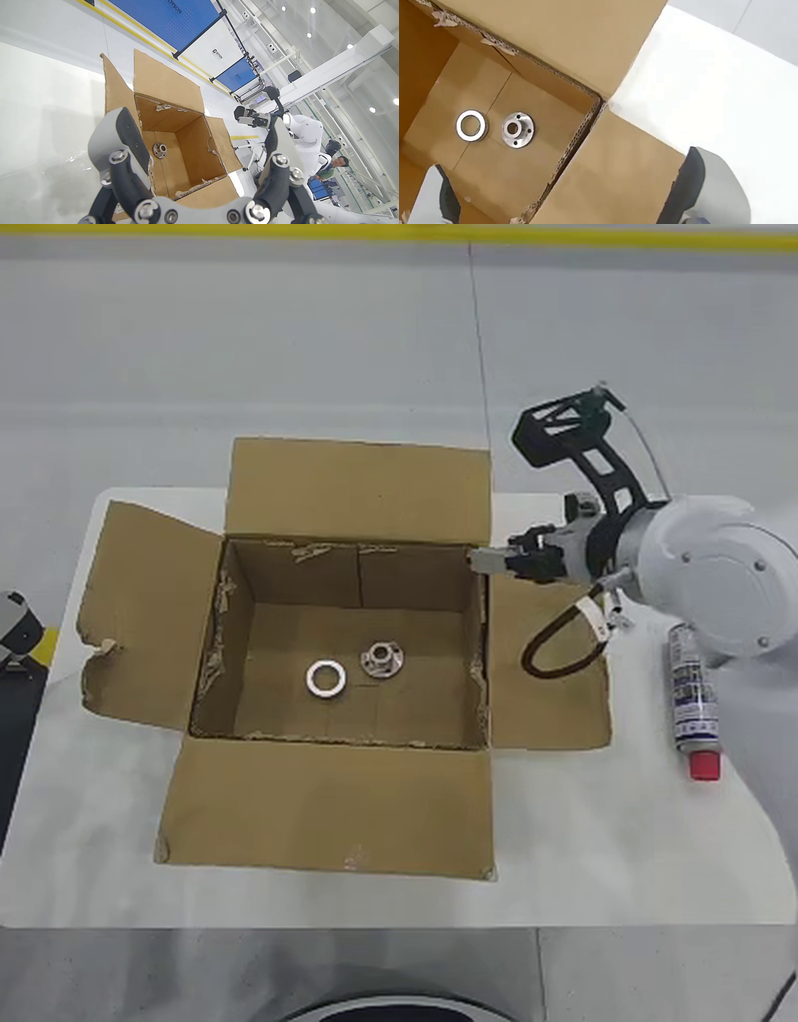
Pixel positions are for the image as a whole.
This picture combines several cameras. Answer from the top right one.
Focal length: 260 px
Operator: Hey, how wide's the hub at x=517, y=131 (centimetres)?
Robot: Looks like 5 centimetres.
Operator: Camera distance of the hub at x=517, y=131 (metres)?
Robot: Its depth is about 0.40 metres.
